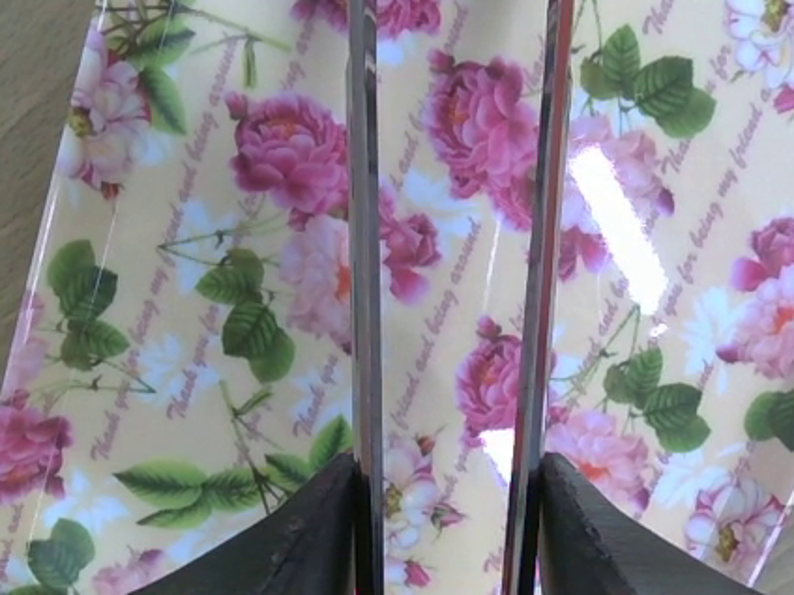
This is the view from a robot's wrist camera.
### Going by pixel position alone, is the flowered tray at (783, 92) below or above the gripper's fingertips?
above

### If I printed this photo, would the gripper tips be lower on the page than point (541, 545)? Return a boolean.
false

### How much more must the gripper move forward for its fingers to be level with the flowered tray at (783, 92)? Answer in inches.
approx. 4.0 inches

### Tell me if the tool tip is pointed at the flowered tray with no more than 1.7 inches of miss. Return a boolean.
false

